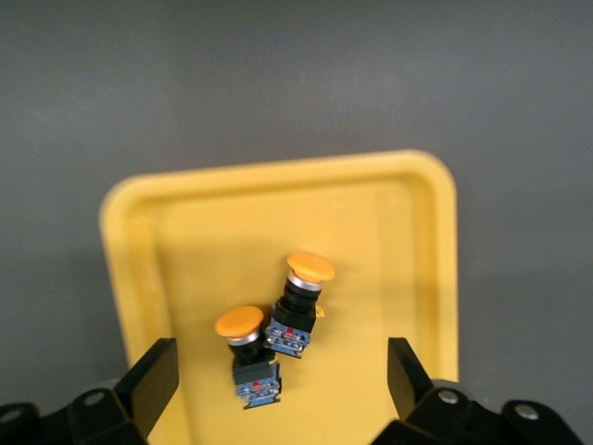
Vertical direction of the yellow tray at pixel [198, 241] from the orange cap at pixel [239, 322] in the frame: up
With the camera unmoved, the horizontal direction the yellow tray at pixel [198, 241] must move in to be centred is right.
